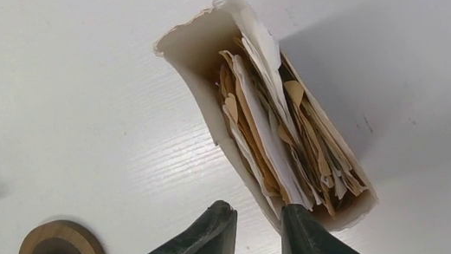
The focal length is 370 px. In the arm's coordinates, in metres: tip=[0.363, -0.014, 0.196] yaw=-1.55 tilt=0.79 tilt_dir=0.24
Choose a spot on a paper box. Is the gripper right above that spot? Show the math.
Paper box: at (191, 45)
Going straight down, the gripper lands at: (277, 189)
Error right in the picture ≈ -0.052 m
Error up in the picture ≈ 0.077 m
Picture right, in the arm's axes = (cos(yaw), sin(yaw)) = (cos(-1.55), sin(-1.55)) = (0.021, -1.000)
Picture up, in the arm's axes = (-sin(yaw), cos(yaw)) = (1.000, 0.021)
Move = error right × picture right + error up × picture up = -0.052 × (0.021, -1.000) + 0.077 × (1.000, 0.021) = (0.076, 0.054) m
Goal = tip + move = (0.363, -0.014) + (0.076, 0.054) = (0.439, 0.040) m
Length of the move = √(0.076² + 0.054²) = 0.093 m
Lined up (within 0.02 m)? 0.093 ≥ 0.02, so no
